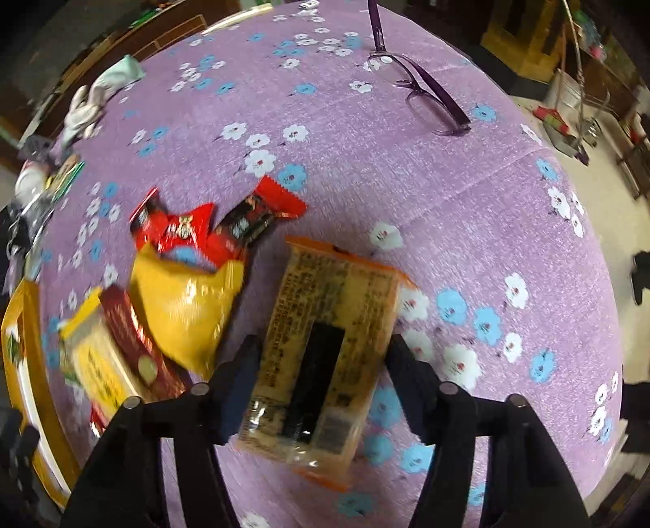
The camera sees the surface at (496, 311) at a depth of 11.8 centimeters.
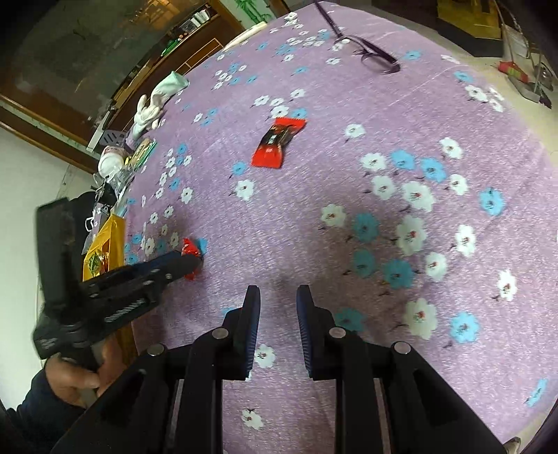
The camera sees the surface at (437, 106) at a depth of 13.0 centimeters.
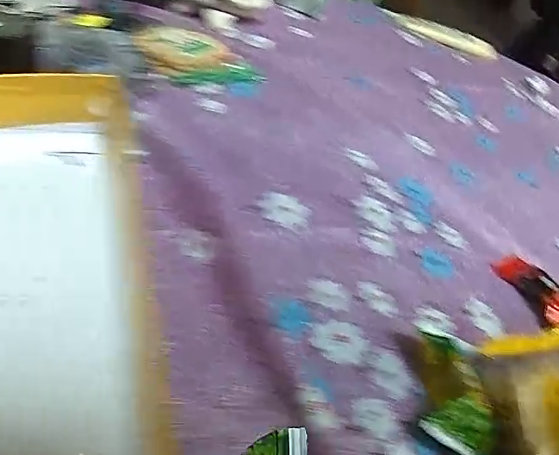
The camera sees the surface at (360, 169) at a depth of 37.1 centimeters.
